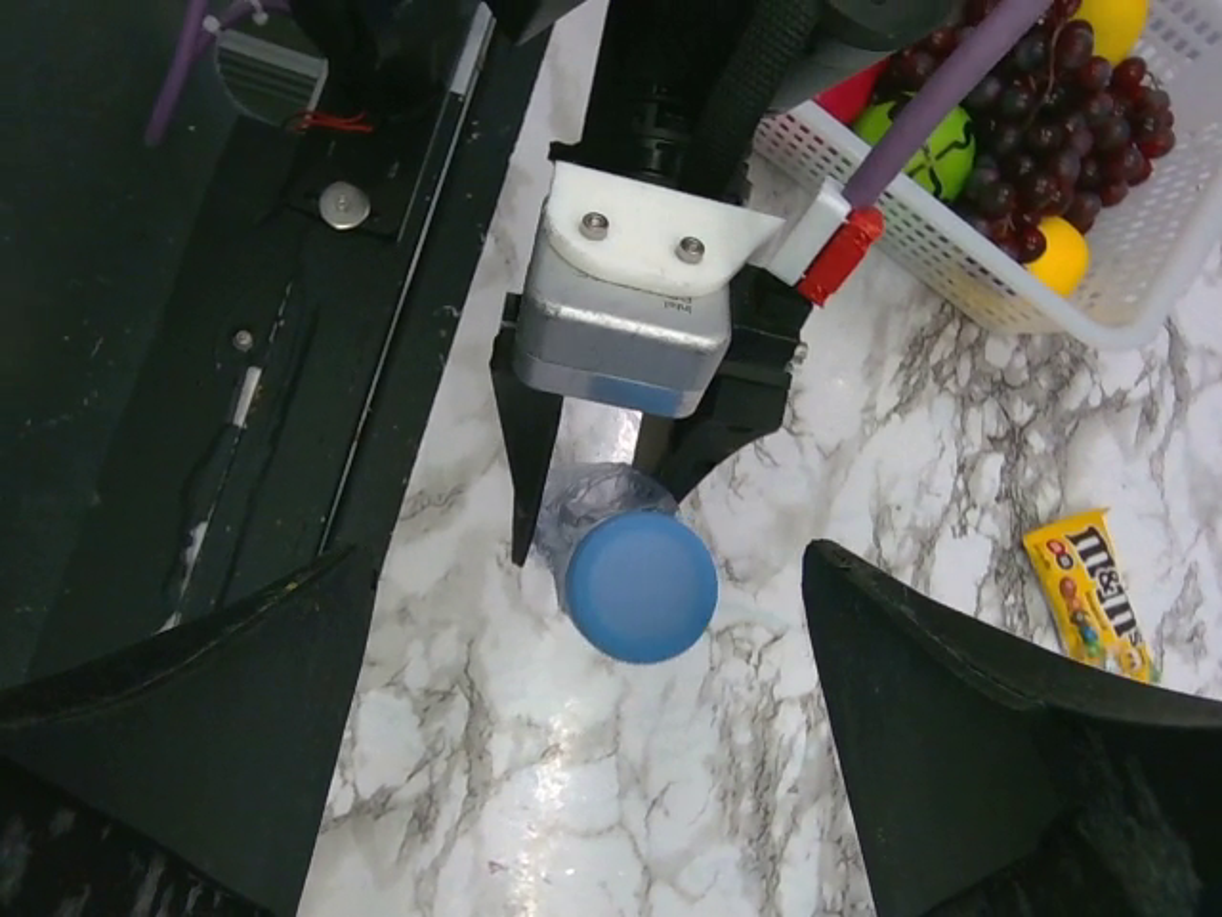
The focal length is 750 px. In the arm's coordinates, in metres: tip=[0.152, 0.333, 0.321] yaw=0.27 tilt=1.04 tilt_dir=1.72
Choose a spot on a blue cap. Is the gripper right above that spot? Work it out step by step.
Blue cap: at (640, 585)
Where the gripper would land: (580, 562)
Gap right in the picture ≈ 0.012 m
Gap up in the picture ≈ -0.004 m
Picture right, in the arm's axes = (cos(yaw), sin(yaw)) = (cos(0.27), sin(0.27)) = (0.964, 0.267)
Picture up, in the arm's axes = (-sin(yaw), cos(yaw)) = (-0.267, 0.964)
Move = gap right · picture right + gap up · picture up = 0.012 · (0.964, 0.267) + (-0.004) · (-0.267, 0.964) = (0.013, -0.001) m
Target = tip + move = (0.152, 0.333) + (0.013, -0.001) = (0.165, 0.332) m
Length of the move = √(0.013² + (-0.001)²) = 0.013 m
Lined up (within 0.02 m)? 0.013 < 0.02, so yes
